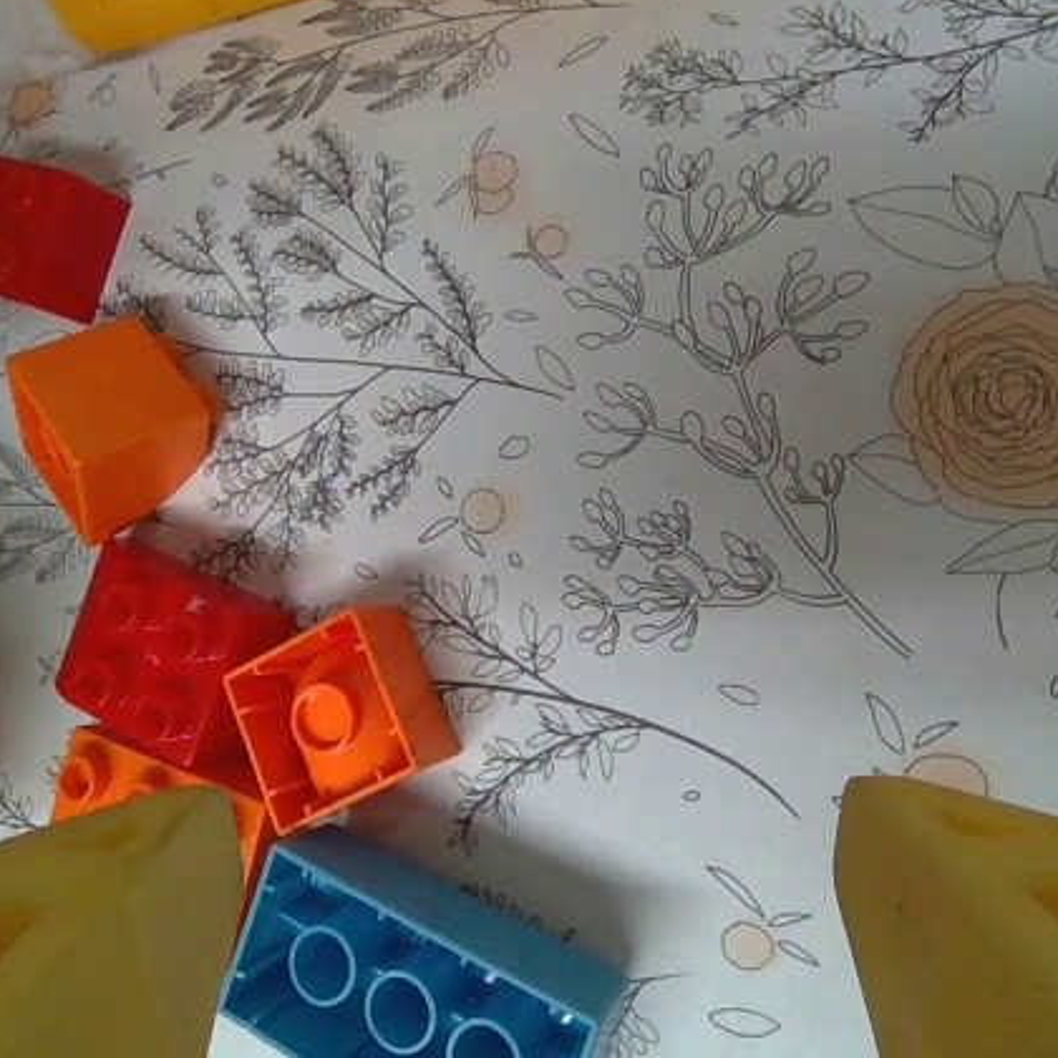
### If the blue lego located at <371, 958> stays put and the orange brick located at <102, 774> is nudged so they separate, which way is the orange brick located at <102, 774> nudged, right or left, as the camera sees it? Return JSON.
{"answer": "left"}

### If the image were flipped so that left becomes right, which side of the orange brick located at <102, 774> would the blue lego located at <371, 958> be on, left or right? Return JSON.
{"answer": "left"}

